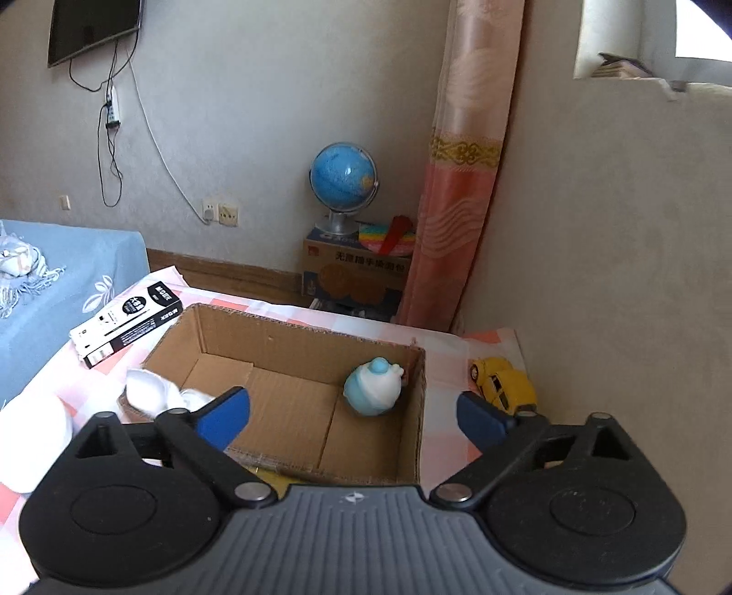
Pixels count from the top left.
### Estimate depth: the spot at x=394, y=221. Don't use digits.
one hundred thirteen centimetres

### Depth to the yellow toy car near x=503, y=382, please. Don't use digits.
thirty-one centimetres

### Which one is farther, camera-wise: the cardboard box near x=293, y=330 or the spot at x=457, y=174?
the spot at x=457, y=174

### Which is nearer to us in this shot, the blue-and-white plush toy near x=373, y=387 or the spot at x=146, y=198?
the blue-and-white plush toy near x=373, y=387

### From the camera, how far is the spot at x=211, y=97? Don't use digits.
ninety-nine centimetres

